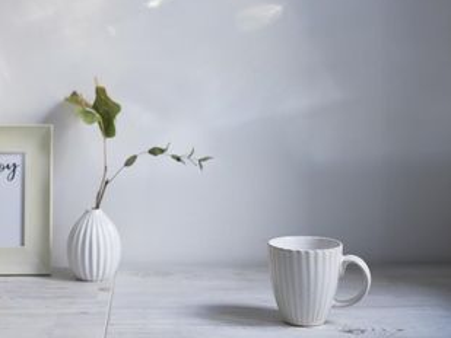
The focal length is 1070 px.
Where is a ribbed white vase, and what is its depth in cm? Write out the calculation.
Location: (94, 246)
Opposite edges: (94, 280), (95, 209)
Size in the image = sqrt((95 - 94)**2 + (280 - 209)**2) = 71 px
Real size ~ 9.6 cm
Depth = focal length * real size / size in the image = 1070 * 9.6 / 71 = 144.7 cm
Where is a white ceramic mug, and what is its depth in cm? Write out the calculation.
Location: (310, 277)
Opposite edges: (270, 260), (361, 299)
Size in the image = sqrt((361 - 270)**2 + (299 - 260)**2) = 99 px
Real size ~ 11.7 cm
Depth = focal length * real size / size in the image = 1070 * 11.7 / 99 = 126.5 cm
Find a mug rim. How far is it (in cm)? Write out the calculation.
Location: (304, 238)
Opposite edges: (269, 242), (342, 244)
Size in the image = sqrt((342 - 269)**2 + (244 - 242)**2) = 73 px
Real size ~ 9.0 cm
Depth = focal length * real size / size in the image = 1070 * 9.0 / 73 = 131.9 cm
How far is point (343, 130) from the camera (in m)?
1.534
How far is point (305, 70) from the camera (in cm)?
153.3
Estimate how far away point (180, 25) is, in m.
1.535
